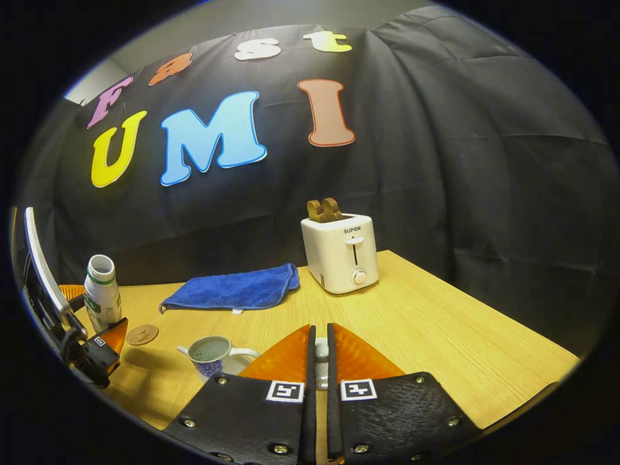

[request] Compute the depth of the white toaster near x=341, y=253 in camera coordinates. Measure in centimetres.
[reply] 39.9
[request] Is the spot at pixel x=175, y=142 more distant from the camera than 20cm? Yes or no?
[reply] Yes.
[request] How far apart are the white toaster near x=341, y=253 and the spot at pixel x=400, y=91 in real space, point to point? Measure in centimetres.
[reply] 74.8
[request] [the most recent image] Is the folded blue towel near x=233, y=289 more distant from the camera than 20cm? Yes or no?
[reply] Yes.
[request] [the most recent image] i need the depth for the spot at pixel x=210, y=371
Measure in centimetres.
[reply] 15.5
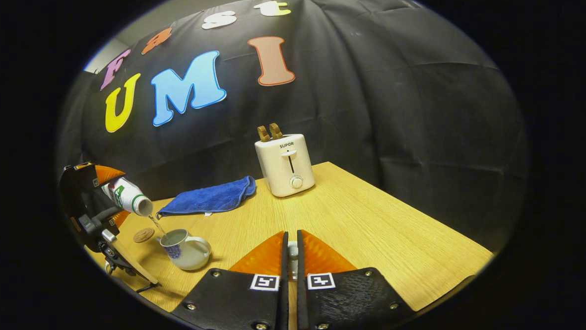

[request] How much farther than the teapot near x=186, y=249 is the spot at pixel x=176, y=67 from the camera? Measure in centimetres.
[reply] 28.7
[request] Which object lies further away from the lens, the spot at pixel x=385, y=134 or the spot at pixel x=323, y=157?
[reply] spot at pixel x=323, y=157
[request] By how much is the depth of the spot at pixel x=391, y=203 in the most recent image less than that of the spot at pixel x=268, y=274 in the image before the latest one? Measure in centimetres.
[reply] 28.4
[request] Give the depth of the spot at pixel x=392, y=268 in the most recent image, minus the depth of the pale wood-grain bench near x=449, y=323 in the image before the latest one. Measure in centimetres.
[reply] -10.5
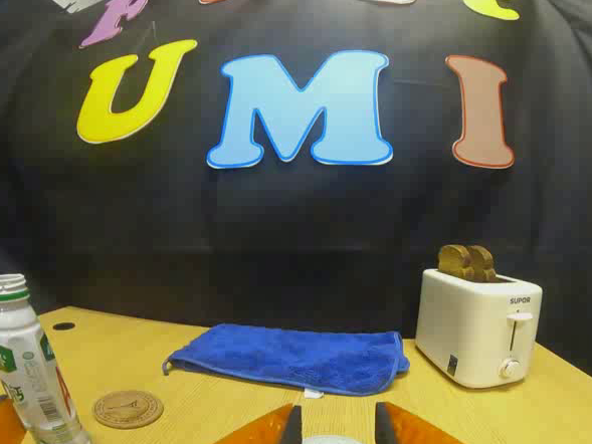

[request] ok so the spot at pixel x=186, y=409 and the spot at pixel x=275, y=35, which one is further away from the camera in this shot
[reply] spot at pixel x=275, y=35
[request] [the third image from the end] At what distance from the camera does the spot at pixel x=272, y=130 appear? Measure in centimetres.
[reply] 58.6
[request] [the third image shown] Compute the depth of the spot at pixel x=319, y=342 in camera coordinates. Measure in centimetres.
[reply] 49.6
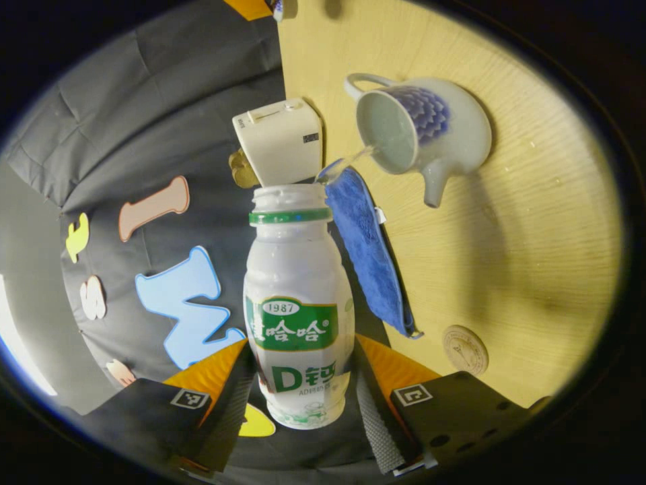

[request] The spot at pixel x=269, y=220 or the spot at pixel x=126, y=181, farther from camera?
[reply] spot at pixel x=126, y=181
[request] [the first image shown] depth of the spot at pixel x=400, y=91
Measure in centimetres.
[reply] 56.6
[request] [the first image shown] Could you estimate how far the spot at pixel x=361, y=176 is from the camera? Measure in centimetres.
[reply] 66.7
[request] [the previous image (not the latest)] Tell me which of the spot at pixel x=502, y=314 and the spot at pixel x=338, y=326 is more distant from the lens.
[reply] spot at pixel x=338, y=326
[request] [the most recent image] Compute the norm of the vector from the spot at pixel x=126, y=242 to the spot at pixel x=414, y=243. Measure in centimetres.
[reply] 88.2
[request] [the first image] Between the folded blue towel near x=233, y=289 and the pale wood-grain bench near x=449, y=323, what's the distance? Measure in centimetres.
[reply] 45.7
